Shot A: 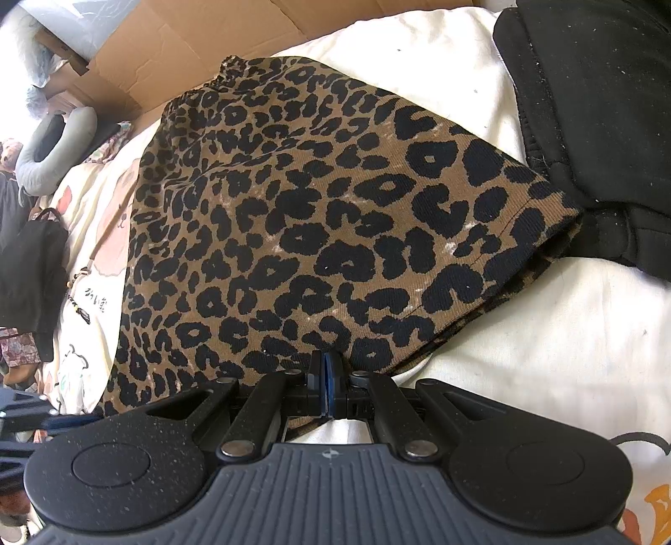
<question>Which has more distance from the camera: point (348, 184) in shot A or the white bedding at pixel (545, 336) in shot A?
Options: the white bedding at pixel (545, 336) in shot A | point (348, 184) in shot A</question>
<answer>point (348, 184) in shot A</answer>
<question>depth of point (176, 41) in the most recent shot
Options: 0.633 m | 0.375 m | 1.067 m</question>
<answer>0.375 m</answer>
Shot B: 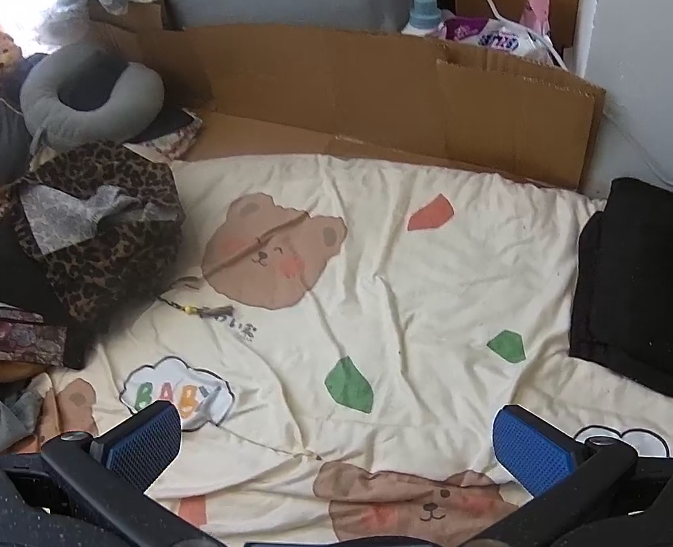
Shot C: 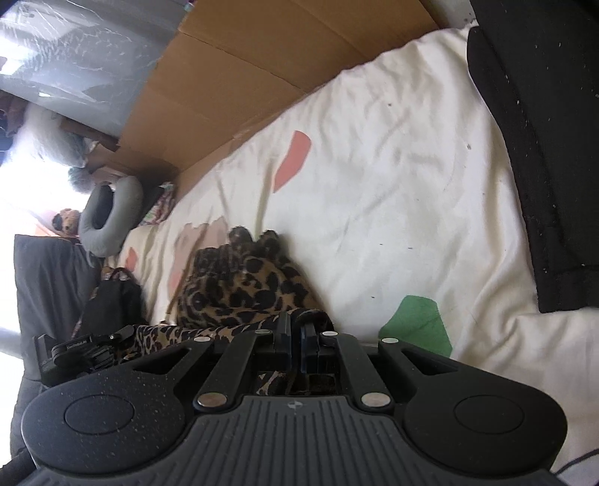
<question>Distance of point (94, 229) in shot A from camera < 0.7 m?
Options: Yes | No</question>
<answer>Yes</answer>
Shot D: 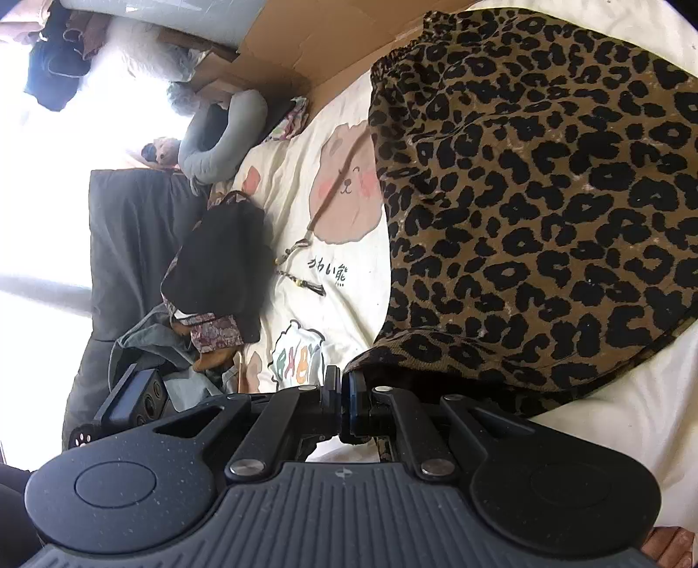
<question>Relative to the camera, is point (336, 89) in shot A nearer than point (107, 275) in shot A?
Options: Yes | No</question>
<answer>Yes</answer>
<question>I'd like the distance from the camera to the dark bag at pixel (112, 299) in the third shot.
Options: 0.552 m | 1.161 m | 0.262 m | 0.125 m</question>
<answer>0.552 m</answer>
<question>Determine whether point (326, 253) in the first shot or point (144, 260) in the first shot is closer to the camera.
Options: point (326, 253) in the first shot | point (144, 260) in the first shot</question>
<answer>point (326, 253) in the first shot</answer>
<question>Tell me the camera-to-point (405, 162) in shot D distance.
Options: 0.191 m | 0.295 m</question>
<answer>0.295 m</answer>
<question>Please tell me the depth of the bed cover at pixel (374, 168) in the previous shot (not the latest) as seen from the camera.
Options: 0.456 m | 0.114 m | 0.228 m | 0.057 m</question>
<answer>0.228 m</answer>
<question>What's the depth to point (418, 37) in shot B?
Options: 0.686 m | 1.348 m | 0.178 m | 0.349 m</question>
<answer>0.686 m</answer>
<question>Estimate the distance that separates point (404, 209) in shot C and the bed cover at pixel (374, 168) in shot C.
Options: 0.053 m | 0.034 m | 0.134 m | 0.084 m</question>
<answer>0.053 m</answer>
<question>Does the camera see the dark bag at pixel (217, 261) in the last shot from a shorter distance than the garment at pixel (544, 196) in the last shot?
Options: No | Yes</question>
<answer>No</answer>
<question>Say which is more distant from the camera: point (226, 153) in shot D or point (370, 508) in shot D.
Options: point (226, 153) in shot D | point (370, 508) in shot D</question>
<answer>point (226, 153) in shot D</answer>
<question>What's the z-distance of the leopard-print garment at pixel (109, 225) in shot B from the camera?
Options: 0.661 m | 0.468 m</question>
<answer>0.661 m</answer>
